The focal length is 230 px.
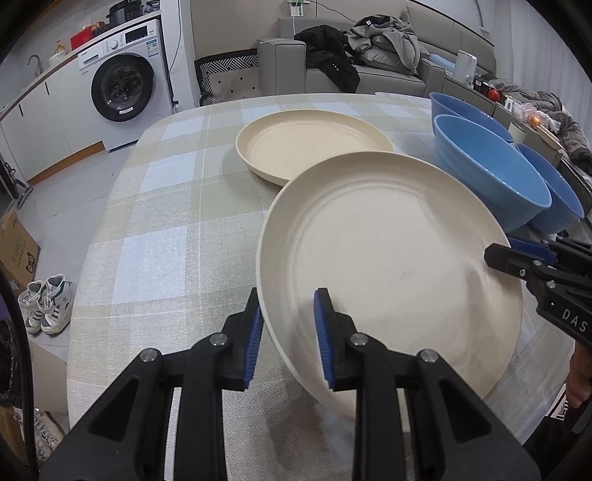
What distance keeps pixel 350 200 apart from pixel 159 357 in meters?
0.182

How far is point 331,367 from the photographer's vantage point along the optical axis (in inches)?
2.69

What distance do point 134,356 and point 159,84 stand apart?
205.2cm

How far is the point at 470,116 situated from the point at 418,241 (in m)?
0.460

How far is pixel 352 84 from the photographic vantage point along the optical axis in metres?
1.580

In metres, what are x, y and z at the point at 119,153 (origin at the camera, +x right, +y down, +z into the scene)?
(-1.591, -0.783, 1.552)

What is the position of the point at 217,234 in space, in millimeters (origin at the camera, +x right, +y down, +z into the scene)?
(-81, -6, 233)

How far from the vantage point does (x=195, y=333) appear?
0.166m

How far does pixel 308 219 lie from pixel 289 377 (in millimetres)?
122

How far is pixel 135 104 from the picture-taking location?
132.3cm

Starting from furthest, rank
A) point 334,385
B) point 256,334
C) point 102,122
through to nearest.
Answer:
point 102,122, point 256,334, point 334,385

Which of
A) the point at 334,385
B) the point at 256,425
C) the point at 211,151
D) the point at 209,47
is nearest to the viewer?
the point at 334,385

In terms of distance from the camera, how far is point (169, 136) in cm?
40.3

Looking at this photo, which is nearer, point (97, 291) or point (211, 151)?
point (97, 291)

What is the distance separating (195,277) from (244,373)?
6.11 inches

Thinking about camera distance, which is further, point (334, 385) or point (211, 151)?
point (211, 151)

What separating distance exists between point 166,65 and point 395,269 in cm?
214.1

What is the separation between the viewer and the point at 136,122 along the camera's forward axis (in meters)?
1.490

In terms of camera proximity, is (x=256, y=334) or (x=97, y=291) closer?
(x=256, y=334)

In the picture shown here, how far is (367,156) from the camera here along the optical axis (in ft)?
0.665

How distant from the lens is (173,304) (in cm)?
18.1

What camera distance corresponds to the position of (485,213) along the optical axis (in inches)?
6.70

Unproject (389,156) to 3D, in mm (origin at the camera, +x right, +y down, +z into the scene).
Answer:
(91, -80, 202)
